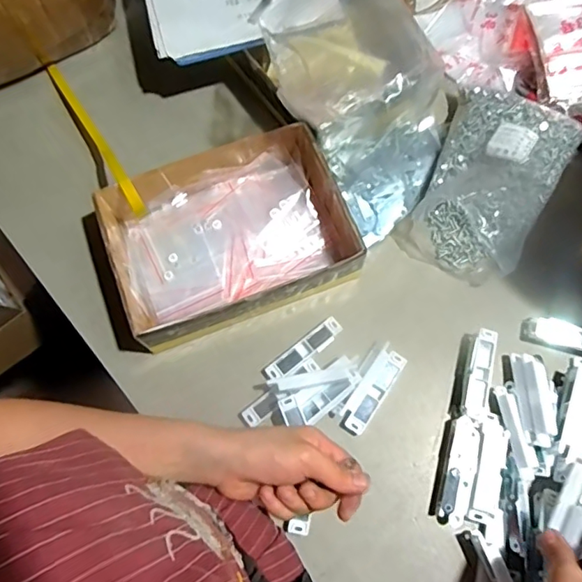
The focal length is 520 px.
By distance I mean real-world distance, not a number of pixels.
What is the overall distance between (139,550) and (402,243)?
0.440 metres

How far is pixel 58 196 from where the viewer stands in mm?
639

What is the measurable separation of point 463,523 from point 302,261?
1.020 feet

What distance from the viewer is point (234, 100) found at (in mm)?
686

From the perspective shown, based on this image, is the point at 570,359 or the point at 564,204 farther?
the point at 564,204

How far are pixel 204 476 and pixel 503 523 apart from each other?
0.958ft

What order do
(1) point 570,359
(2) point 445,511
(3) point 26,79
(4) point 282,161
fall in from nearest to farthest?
(2) point 445,511, (1) point 570,359, (4) point 282,161, (3) point 26,79

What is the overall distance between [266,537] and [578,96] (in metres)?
0.603

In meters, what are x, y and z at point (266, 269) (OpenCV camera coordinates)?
(-0.027, -0.024, 0.579)

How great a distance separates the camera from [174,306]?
0.569 metres

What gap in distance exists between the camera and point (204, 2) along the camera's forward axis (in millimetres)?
621

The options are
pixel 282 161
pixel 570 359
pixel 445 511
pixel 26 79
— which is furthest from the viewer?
pixel 26 79

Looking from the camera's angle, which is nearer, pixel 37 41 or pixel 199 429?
pixel 199 429

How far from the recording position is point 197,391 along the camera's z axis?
0.564m

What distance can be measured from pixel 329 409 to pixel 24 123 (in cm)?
52.1

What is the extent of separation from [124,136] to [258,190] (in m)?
0.211

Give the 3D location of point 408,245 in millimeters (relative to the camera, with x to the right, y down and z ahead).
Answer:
(137, -53, 612)

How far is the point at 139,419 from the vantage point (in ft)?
1.443

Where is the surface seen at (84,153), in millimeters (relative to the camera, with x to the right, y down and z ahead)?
(-262, -174, 665)

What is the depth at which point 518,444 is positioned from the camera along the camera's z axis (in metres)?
0.517

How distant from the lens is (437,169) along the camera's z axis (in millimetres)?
601

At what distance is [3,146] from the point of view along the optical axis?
0.653m
